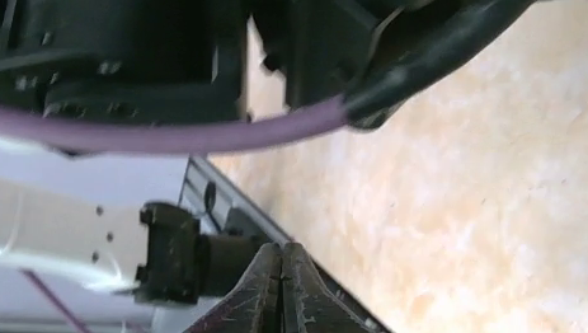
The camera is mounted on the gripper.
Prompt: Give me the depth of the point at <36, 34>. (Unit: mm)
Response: 137mm

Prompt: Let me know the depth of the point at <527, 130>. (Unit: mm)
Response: 300mm

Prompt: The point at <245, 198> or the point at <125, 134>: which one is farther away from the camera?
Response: the point at <245, 198>

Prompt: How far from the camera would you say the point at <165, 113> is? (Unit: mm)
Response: 145mm

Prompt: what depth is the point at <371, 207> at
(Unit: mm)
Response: 415mm

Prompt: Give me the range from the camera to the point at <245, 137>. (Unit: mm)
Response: 132mm

